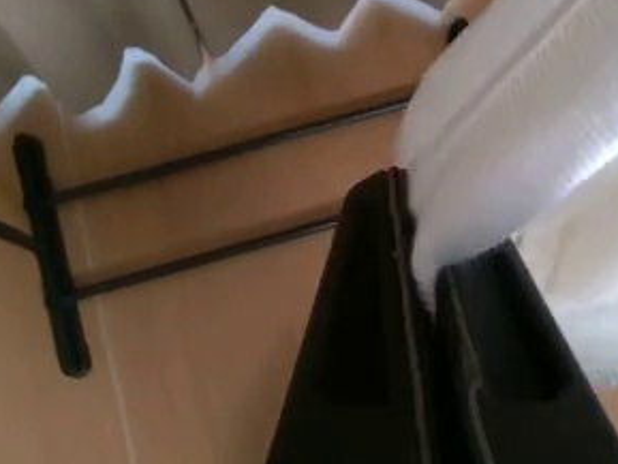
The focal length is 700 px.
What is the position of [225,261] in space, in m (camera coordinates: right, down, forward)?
(-0.132, 0.048, 1.145)

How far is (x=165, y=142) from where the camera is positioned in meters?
1.196

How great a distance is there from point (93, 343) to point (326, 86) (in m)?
0.570

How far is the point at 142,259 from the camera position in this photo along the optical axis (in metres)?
1.152

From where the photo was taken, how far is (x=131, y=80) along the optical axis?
4.029 ft

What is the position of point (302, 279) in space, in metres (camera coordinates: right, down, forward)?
(-0.008, 0.075, 1.135)

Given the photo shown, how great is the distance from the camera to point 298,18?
1.216 meters

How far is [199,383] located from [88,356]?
180mm

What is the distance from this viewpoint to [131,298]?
1.138 meters

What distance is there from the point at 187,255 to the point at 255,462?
0.343 metres

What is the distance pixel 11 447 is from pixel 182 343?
0.294 meters

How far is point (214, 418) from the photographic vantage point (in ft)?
3.563

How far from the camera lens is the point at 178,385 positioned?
3.612 ft

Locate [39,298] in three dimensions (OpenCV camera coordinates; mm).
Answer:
(-427, 105, 1147)

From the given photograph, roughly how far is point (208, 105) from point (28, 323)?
0.458m

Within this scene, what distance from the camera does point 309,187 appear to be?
116.4 cm

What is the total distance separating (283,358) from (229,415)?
0.390ft

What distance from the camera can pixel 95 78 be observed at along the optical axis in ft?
3.766
